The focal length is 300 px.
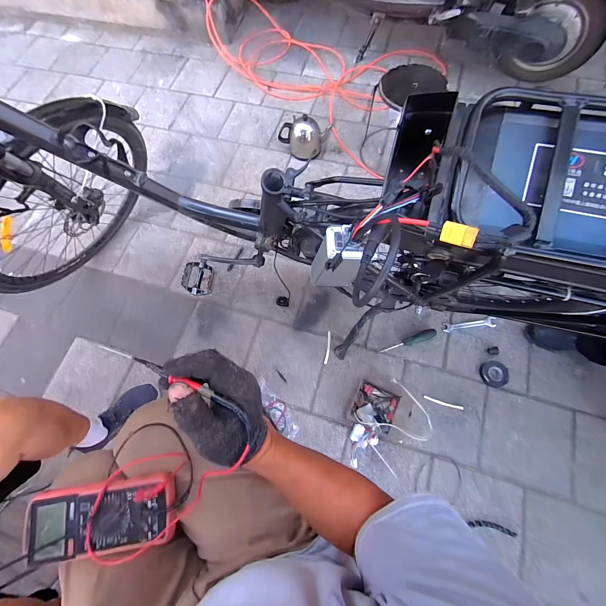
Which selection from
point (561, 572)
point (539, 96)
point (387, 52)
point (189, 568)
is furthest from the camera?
point (387, 52)

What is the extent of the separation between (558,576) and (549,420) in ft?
1.222

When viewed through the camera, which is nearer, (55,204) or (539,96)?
(539,96)

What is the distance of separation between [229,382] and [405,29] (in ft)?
6.394

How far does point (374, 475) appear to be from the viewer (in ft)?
2.855

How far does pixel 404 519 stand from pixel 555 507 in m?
0.822

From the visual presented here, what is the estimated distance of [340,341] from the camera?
1.007 m

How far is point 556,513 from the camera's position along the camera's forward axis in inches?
32.82

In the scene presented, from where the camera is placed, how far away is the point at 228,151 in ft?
4.386

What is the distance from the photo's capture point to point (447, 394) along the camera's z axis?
0.938m

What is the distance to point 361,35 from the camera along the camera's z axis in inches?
58.35

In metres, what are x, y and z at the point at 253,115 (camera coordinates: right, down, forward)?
(-0.230, -0.872, 1.388)

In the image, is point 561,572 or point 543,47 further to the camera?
point 543,47

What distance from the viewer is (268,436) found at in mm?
360

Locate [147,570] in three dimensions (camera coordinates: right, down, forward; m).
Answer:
(-0.229, 0.394, 0.445)

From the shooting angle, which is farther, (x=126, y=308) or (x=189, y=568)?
(x=126, y=308)

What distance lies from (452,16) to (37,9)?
216.6cm

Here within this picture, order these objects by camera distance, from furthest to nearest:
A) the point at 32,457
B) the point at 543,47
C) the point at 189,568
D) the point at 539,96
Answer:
1. the point at 543,47
2. the point at 32,457
3. the point at 189,568
4. the point at 539,96

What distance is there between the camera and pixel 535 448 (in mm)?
876

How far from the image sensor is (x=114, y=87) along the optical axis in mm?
1510

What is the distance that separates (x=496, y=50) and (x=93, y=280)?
1.776 meters

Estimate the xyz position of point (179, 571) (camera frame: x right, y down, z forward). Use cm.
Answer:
(-18.7, 40.7, 45.9)

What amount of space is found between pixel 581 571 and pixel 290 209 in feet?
3.755
